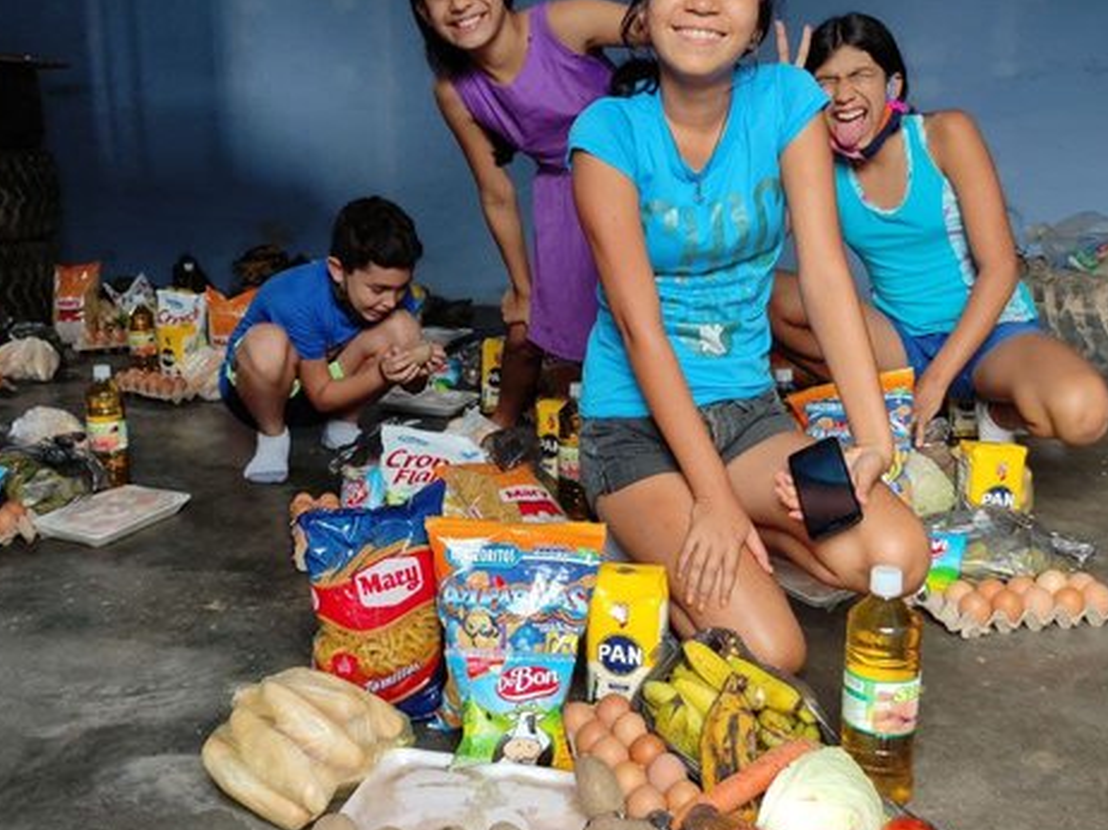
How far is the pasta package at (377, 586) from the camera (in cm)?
205.7
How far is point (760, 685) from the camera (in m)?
1.85
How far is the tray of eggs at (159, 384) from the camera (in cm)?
441.8
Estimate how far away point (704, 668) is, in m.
1.90
